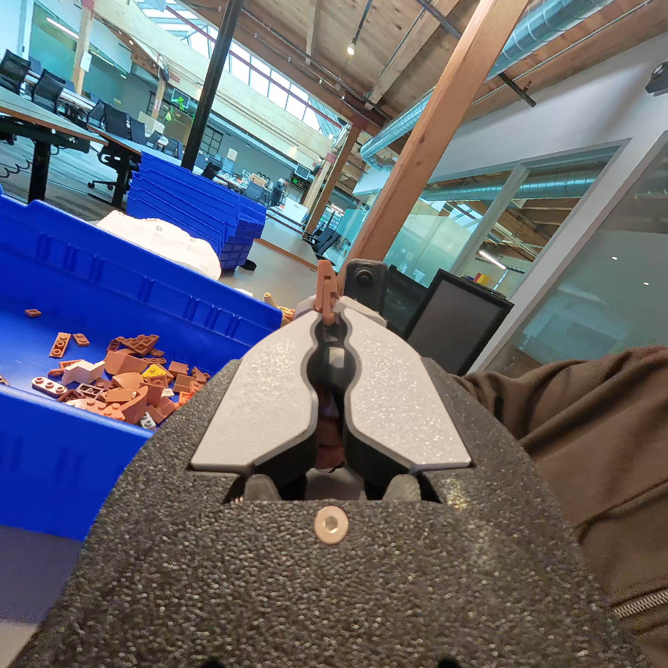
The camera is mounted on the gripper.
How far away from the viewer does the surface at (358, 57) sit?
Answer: 4.40 m
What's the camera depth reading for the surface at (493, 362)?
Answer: 2.22 m
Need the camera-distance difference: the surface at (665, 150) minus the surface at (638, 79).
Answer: -0.26 m
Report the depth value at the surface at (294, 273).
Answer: 1.38 m
